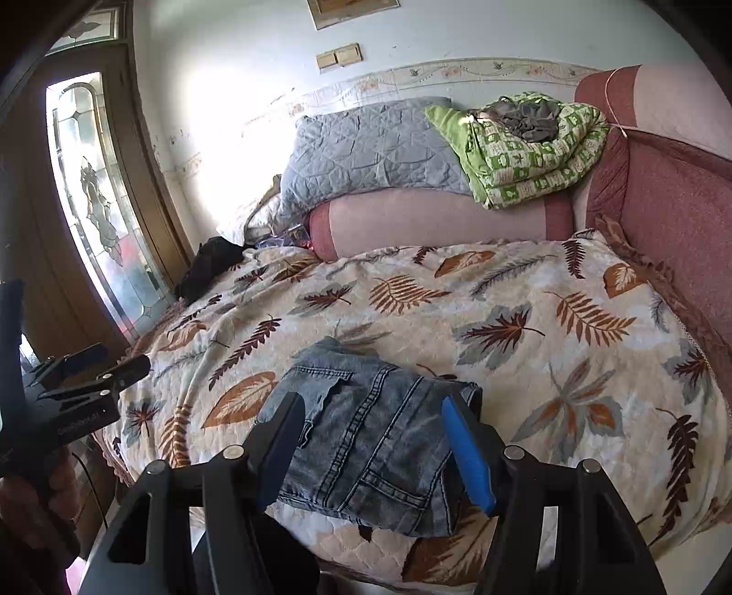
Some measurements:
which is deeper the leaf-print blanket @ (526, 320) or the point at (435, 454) leaf-print blanket @ (526, 320)
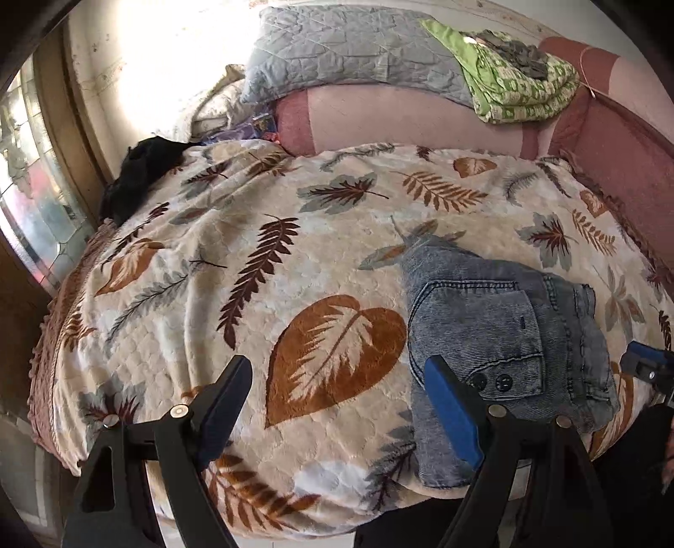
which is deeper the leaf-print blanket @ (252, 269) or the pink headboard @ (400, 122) pink headboard
